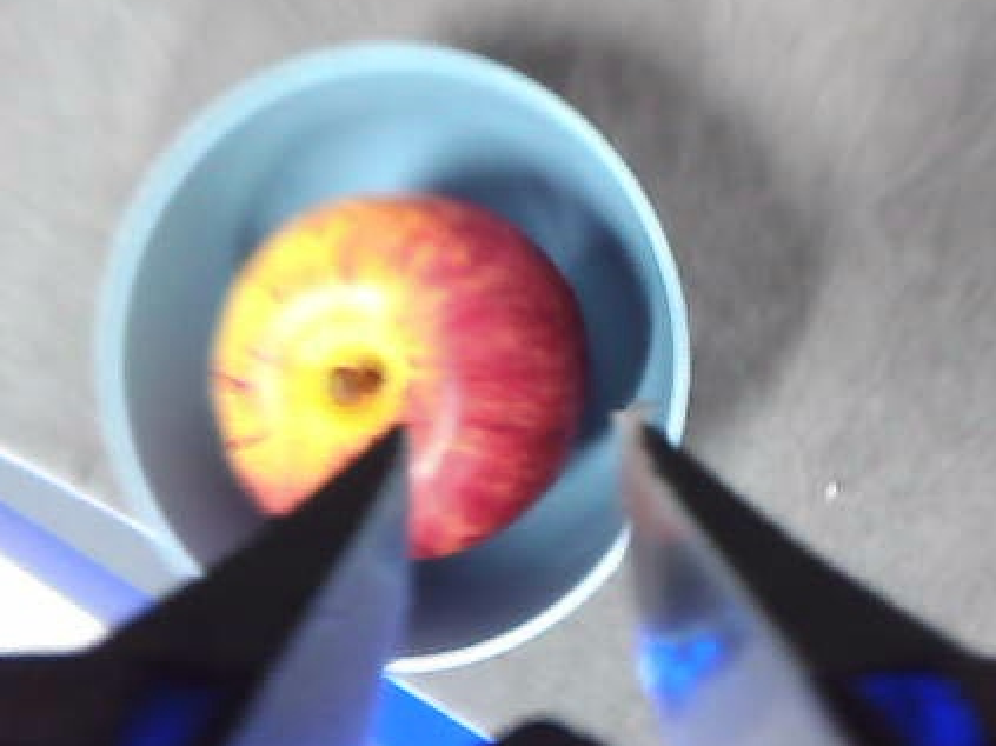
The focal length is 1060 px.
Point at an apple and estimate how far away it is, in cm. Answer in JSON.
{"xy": [410, 311], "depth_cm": 19.1}
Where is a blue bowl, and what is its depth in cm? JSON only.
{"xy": [349, 118], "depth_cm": 23.0}
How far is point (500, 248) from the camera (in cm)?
20.3
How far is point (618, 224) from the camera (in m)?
0.220
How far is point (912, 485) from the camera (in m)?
0.230
